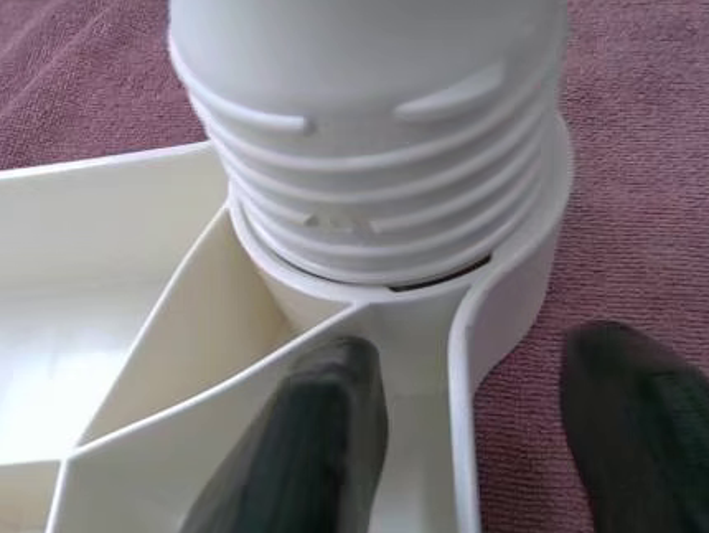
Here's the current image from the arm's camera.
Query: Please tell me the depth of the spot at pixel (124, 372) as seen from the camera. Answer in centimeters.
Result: 11.7 cm
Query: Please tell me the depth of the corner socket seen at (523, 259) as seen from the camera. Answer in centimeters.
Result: 10.7 cm
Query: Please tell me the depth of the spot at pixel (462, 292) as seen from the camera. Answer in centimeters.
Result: 10.2 cm
